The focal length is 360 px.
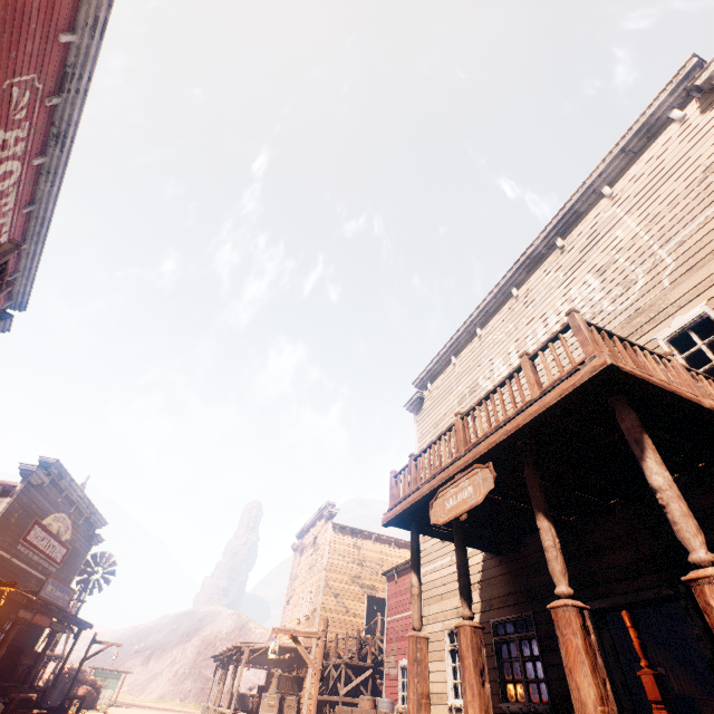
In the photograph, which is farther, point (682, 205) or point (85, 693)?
point (85, 693)

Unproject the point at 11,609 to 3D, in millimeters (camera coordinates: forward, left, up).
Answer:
(17094, 16533, -12099)

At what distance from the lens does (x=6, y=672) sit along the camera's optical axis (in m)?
17.2

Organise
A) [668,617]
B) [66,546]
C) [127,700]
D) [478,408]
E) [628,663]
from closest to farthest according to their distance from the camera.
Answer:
[478,408] < [628,663] < [668,617] < [66,546] < [127,700]

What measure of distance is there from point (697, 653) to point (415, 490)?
14.2m

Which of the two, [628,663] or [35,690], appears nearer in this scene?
[628,663]

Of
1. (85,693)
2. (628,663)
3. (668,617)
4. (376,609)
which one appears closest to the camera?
(628,663)

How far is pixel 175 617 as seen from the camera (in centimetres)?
7362

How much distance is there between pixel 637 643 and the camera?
774 centimetres

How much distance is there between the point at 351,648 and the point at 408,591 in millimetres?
8361

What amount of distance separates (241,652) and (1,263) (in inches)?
1014

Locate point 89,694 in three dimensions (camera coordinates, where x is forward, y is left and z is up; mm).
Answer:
(23703, 17740, -22407)

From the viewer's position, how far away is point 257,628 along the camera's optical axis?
200 feet

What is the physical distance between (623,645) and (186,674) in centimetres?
6453

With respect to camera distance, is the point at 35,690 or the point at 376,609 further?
the point at 376,609

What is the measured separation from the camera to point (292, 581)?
3012cm

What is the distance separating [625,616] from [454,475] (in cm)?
605

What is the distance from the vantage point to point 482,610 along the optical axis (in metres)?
8.91

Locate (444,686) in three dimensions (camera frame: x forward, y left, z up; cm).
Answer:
(924, -227, -853)

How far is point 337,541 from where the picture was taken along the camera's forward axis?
83.6ft

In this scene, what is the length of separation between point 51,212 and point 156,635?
85772mm

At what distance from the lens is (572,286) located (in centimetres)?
980

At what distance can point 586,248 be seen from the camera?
984 cm
